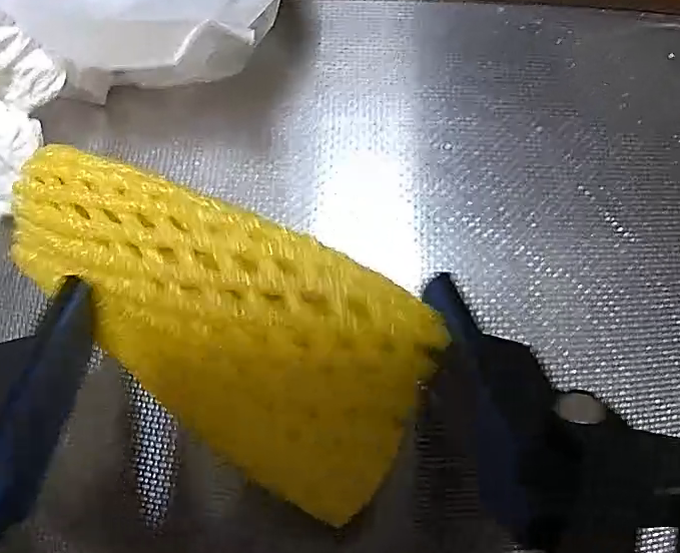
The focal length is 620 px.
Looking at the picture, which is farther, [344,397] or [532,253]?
[532,253]

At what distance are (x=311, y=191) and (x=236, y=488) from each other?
0.07 metres

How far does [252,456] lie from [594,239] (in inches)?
3.71

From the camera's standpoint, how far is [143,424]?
133 mm

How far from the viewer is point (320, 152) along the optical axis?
0.15 m

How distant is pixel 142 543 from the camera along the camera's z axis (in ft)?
0.41

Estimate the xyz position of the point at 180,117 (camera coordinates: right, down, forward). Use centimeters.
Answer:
(-4.2, -4.2, 15.6)

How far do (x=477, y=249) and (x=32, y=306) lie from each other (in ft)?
0.36

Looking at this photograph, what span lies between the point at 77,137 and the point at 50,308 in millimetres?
74

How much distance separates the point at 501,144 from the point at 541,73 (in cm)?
2.7

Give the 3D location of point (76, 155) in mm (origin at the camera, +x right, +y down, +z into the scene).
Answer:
(-55, -24, 119)

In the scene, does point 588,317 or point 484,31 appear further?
point 484,31

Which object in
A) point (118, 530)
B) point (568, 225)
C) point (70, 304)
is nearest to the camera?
point (70, 304)

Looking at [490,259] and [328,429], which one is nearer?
[328,429]

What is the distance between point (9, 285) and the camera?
142mm

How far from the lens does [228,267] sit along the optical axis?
0.349 feet

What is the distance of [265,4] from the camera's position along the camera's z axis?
11.8 cm

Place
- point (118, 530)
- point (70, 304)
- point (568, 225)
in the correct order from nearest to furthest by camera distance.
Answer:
point (70, 304), point (118, 530), point (568, 225)

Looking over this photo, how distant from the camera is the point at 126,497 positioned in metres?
0.13

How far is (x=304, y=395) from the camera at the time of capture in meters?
0.11

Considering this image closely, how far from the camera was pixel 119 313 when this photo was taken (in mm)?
110

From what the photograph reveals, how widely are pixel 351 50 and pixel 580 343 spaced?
0.324 feet

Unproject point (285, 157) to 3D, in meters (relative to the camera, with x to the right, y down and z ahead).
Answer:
(-0.014, -0.030, 0.153)
